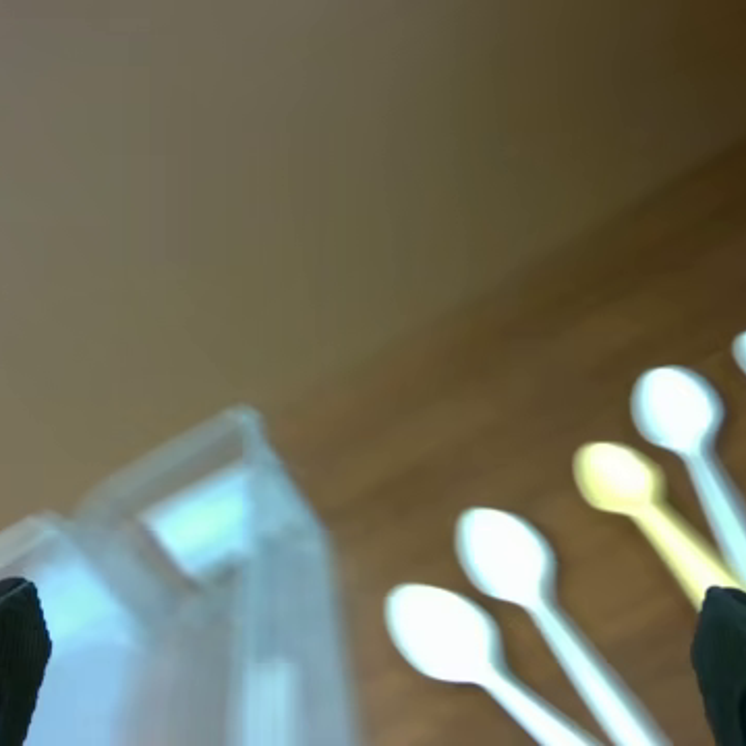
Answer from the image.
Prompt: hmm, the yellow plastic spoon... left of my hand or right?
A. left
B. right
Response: B. right

